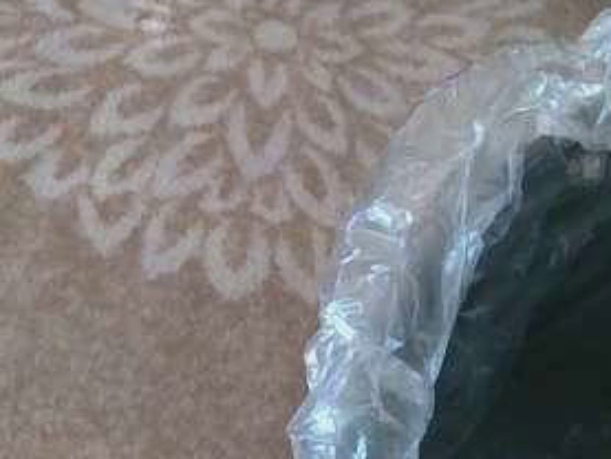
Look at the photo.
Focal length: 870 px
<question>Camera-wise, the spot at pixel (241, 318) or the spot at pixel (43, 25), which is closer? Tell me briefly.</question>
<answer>The spot at pixel (241, 318) is closest.</answer>
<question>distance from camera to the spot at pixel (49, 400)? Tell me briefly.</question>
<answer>Approximately 0.478 m.</answer>
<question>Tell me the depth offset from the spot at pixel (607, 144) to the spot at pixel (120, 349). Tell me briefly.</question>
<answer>Roughly 0.323 m farther from the camera.</answer>
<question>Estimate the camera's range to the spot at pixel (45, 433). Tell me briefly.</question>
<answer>That's 0.467 m.</answer>
